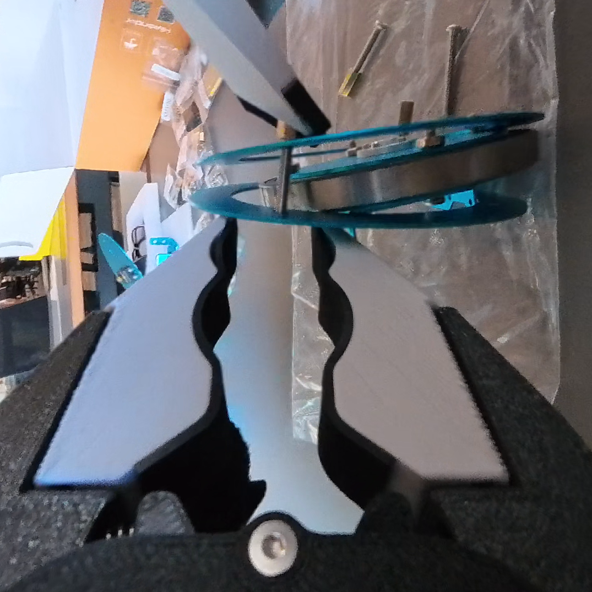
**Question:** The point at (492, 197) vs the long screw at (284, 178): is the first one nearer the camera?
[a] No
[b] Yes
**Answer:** [a]

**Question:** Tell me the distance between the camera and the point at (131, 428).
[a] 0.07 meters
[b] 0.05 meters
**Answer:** [a]

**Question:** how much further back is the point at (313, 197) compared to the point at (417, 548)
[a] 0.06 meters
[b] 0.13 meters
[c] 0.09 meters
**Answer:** [a]

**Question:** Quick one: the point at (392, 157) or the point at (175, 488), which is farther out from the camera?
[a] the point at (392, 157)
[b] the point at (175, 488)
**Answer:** [a]

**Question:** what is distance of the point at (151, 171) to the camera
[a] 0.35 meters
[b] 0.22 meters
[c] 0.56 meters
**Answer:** [c]

